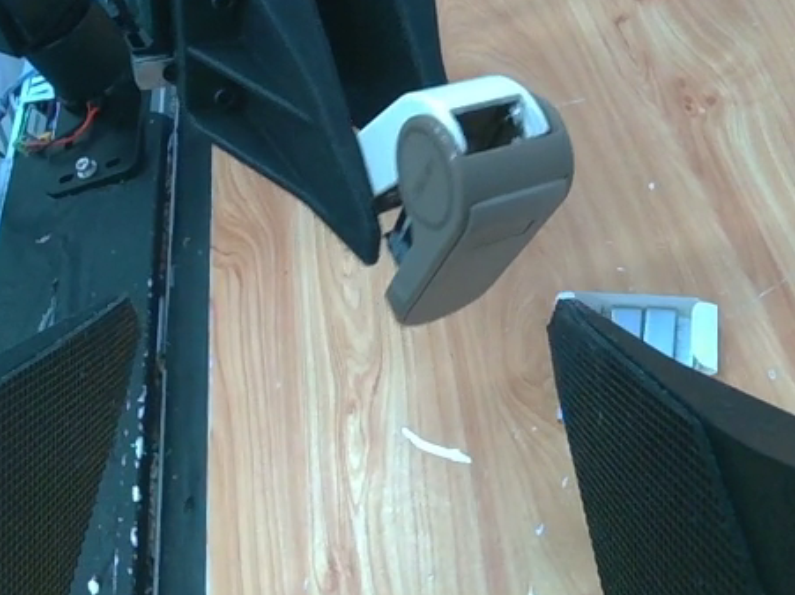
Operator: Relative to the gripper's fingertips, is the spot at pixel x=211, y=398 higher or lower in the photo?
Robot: Lower
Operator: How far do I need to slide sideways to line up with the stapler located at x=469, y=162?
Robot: 1 in right
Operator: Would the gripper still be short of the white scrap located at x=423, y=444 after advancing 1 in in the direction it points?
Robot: Yes
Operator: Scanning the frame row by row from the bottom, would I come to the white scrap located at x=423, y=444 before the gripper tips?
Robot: Yes
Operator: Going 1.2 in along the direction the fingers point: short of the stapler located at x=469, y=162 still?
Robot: No
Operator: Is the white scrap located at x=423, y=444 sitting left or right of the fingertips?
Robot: Right
